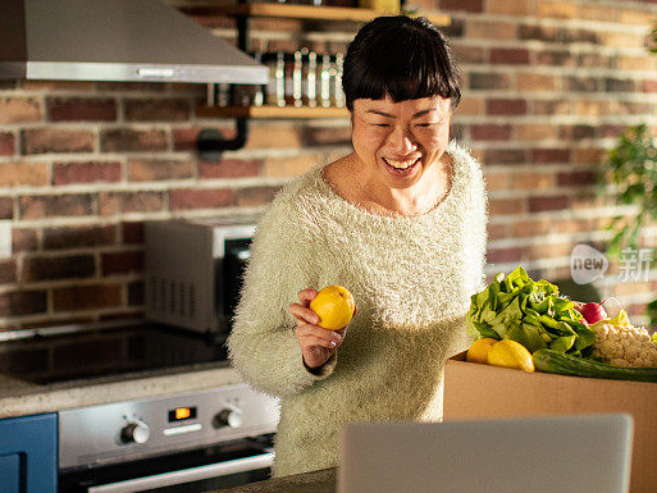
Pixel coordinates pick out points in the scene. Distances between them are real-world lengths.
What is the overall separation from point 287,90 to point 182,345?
0.83m

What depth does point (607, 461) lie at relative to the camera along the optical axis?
1187 millimetres

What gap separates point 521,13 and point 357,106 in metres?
2.56

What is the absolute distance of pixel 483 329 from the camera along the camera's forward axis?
5.46ft

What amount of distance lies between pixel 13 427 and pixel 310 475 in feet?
3.33

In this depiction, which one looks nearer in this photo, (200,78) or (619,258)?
(200,78)

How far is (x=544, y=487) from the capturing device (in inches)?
46.4

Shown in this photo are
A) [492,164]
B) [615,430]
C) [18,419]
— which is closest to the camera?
[615,430]

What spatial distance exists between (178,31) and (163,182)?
0.55 m

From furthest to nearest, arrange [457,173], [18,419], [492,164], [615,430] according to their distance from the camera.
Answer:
[492,164]
[18,419]
[457,173]
[615,430]

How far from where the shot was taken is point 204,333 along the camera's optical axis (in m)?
3.21

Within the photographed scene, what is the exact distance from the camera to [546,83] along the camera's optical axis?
4403 millimetres

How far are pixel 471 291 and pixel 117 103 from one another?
5.27 ft

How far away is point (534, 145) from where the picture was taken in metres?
4.39

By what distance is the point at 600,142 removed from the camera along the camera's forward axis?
4628 millimetres

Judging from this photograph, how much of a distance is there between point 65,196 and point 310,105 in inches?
29.9

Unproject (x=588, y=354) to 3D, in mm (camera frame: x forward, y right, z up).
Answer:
(1599, 352, -146)

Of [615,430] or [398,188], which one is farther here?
[398,188]

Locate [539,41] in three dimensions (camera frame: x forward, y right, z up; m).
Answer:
(4.36, 0.78, 0.75)

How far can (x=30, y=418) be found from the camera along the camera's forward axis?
2.58m

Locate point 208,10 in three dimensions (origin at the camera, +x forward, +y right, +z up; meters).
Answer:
(3.36, -0.34, 0.66)

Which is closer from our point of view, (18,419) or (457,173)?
(457,173)

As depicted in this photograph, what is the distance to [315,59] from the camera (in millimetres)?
3511
